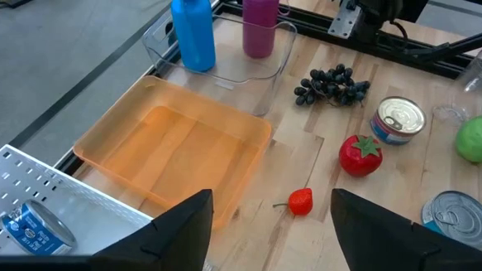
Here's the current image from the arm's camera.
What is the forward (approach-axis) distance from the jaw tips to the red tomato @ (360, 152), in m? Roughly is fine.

Approximately 0.29 metres.

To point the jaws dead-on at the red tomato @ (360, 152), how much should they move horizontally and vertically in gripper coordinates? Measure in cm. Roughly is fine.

Right 16 centimetres; down 9 centimetres.

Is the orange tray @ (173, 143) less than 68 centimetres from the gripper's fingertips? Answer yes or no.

Yes.

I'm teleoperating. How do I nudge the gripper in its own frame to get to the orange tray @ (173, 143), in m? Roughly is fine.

Left 0.15 metres; down 0.10 metres; forward 0.36 metres.

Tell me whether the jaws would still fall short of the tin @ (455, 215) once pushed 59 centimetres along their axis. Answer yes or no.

No.

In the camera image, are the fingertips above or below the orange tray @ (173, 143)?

Below.

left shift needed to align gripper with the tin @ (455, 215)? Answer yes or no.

No.

